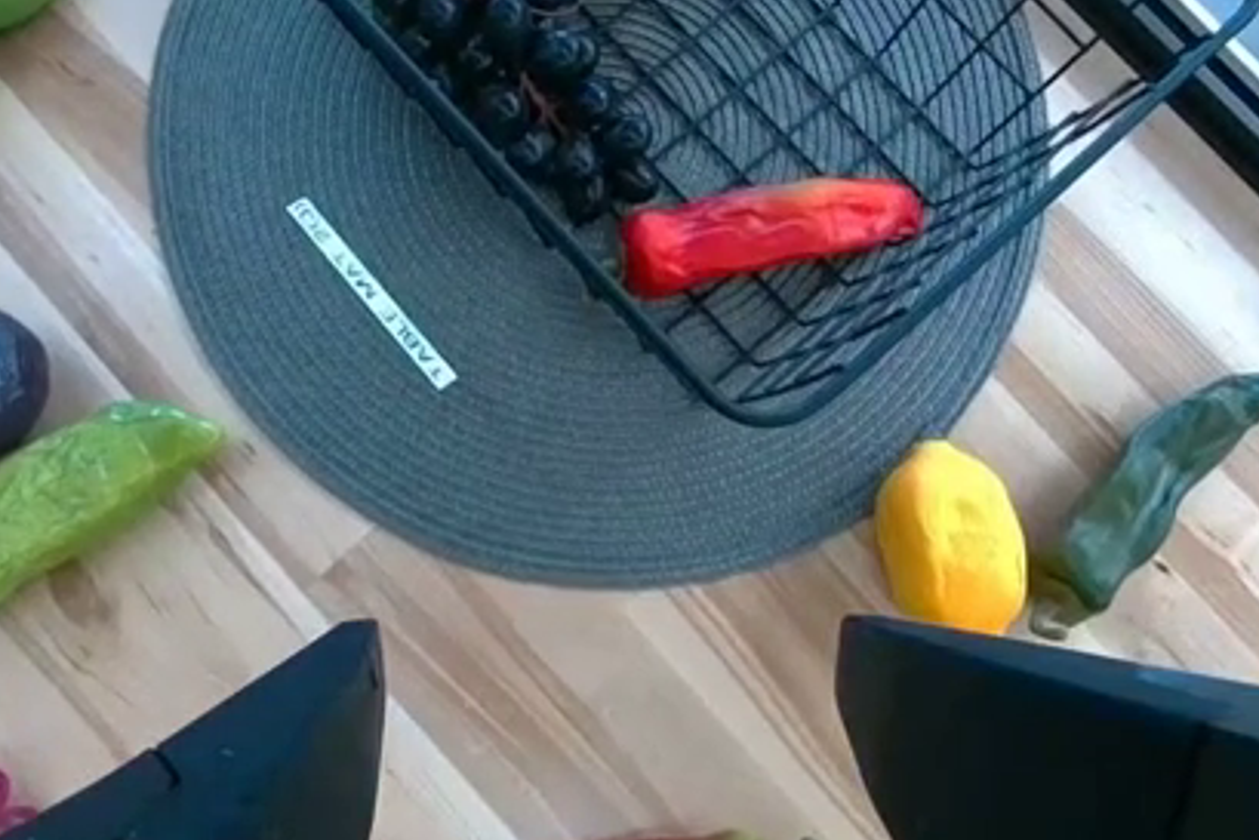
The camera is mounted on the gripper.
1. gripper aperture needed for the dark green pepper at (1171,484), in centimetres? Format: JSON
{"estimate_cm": 3.0}
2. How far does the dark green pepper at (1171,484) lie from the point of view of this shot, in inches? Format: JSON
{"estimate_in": 14.8}
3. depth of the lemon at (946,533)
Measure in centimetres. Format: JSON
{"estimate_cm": 35.4}
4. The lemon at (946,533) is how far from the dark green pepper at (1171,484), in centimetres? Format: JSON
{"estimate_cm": 9.9}
